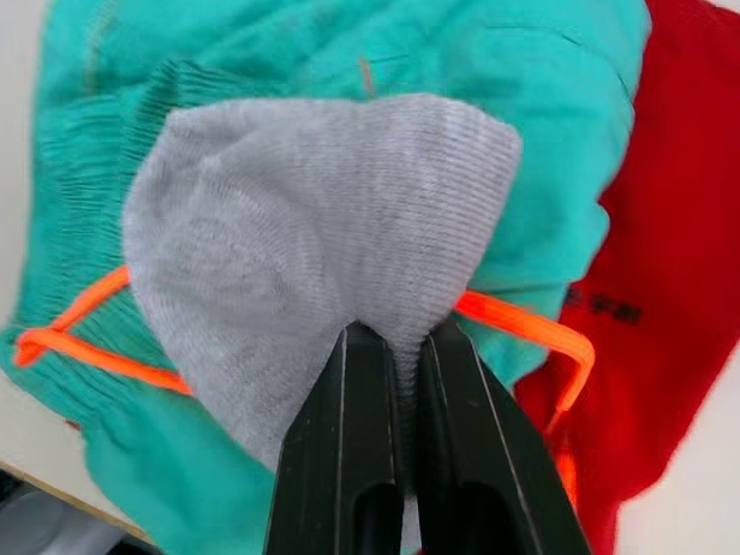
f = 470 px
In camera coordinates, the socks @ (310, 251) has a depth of 9.4 centimeters.
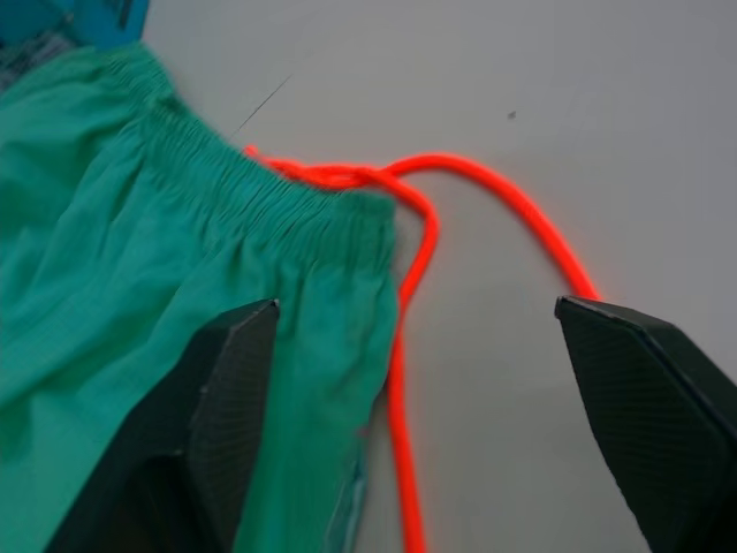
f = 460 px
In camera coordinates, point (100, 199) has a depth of 18.8 centimeters.
